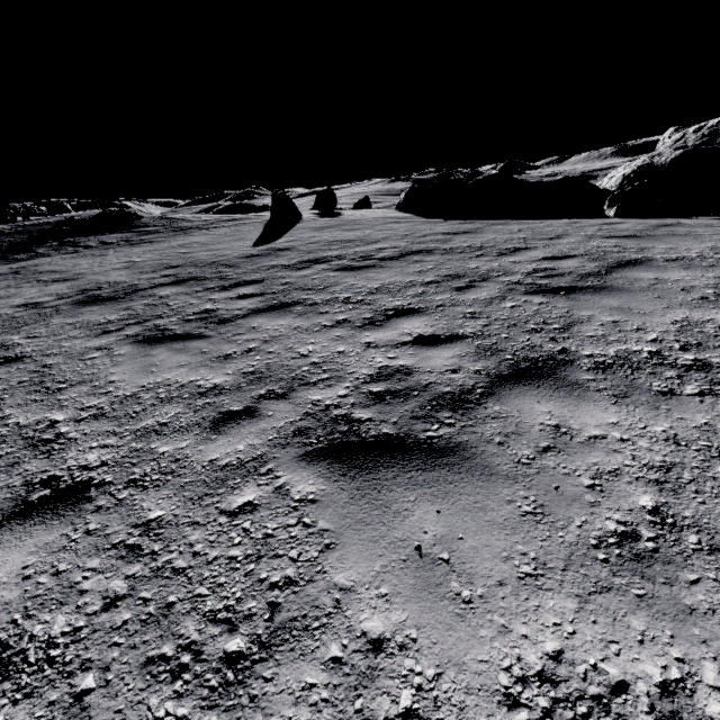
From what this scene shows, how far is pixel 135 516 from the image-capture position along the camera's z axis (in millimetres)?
2348

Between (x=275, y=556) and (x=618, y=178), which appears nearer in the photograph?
(x=275, y=556)

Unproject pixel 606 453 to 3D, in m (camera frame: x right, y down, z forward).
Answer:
(1.61, 0.61, 2.35)

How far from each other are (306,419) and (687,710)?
8.34ft

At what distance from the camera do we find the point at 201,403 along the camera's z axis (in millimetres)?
3539

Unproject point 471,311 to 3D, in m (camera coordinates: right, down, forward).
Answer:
(1.51, -0.66, 4.85)

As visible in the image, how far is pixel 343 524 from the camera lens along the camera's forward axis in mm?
2102

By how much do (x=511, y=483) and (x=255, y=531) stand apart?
5.16 ft

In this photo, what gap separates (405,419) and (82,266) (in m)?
14.4

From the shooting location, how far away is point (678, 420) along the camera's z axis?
2.55 metres

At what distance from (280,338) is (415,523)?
3.31 meters

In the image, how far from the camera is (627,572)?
1684 mm

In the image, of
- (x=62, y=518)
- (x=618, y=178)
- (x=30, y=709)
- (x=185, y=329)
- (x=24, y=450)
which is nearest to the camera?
(x=30, y=709)

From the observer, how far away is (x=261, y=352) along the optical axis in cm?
445

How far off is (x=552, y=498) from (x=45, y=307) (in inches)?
402

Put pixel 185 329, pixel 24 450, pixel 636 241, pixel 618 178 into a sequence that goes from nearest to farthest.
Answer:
pixel 24 450 → pixel 185 329 → pixel 636 241 → pixel 618 178

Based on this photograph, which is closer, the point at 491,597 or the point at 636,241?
the point at 491,597

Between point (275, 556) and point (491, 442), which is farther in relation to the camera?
point (491, 442)

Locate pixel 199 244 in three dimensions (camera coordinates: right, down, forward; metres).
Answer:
(-6.08, -4.37, 13.65)

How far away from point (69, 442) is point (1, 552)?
1.16 meters

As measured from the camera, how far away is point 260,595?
70.6 inches

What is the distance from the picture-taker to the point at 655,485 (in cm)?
209

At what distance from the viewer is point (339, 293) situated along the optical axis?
6.34 meters
